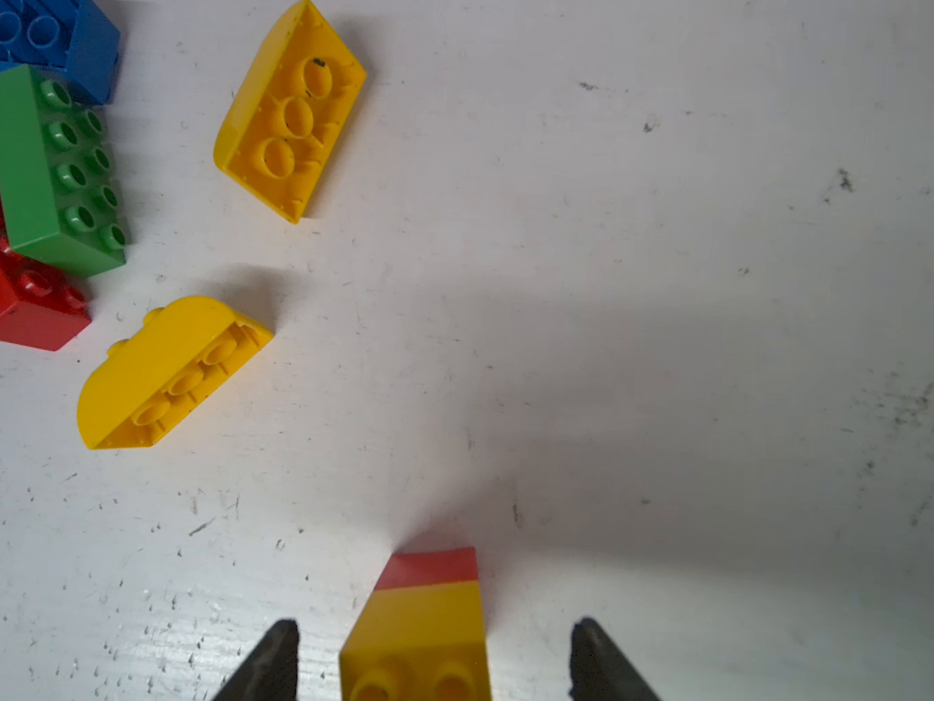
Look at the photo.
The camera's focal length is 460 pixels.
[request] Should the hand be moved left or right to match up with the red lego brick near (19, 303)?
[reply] left
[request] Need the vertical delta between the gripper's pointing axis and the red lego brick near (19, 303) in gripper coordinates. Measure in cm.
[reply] 4.0 up
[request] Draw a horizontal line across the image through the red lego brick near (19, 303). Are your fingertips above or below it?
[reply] below
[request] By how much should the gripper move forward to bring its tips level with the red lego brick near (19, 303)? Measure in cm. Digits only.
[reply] 8.9
